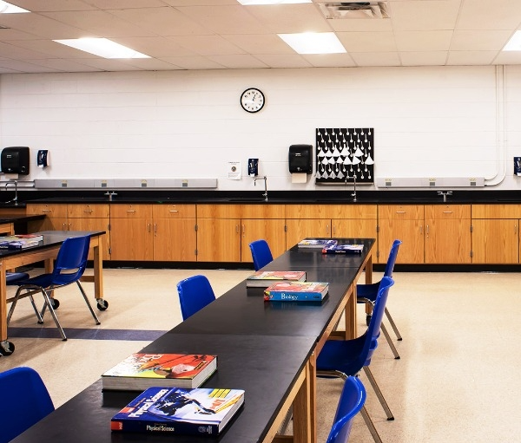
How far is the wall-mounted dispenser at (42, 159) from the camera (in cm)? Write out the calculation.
Opposite edges: (43, 149), (43, 168)
Physical size: about 26.8 cm
Size in pixels = 168 - 149 = 19 px
Focal length: about 690 px
Distance from the camera = focal length * physical size / size in pixels = 690 * 26.8 / 19 = 973.3 cm
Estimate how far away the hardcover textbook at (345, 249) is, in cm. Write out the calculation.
Opposite edges: (322, 249), (363, 249)
Physical size: about 29.9 cm
Size in pixels = 363 - 322 = 41 px
Distance from the camera = focal length * physical size / size in pixels = 690 * 29.9 / 41 = 503.2 cm
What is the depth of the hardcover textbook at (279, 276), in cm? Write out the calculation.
Opposite edges: (245, 279), (306, 279)
Physical size: about 32.7 cm
Size in pixels = 306 - 245 = 61 px
Distance from the camera = focal length * physical size / size in pixels = 690 * 32.7 / 61 = 369.9 cm
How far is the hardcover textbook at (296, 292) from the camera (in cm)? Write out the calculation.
Opposite edges: (263, 291), (328, 291)
Physical size: about 30.8 cm
Size in pixels = 328 - 263 = 65 px
Distance from the camera = focal length * physical size / size in pixels = 690 * 30.8 / 65 = 327.0 cm
